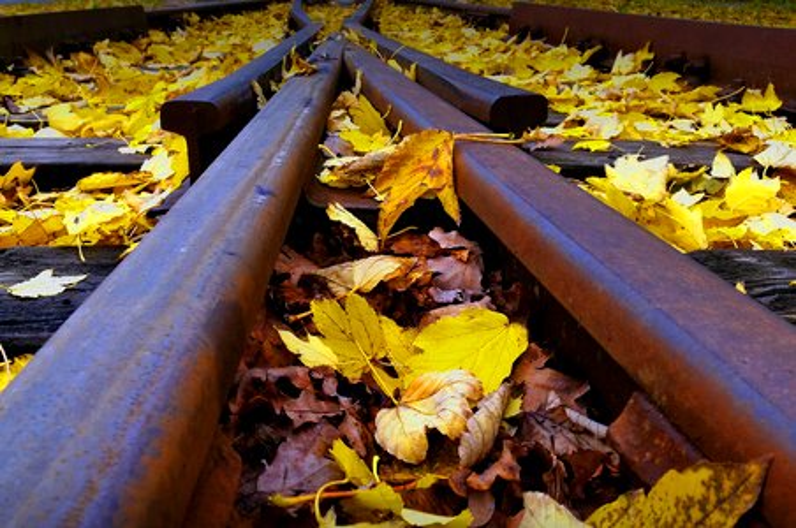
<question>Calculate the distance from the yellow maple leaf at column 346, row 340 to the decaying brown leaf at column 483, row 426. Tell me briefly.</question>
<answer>Straight line: 15.4 centimeters.</answer>
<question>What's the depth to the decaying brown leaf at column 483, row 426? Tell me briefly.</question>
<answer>About 85.2 centimeters.</answer>
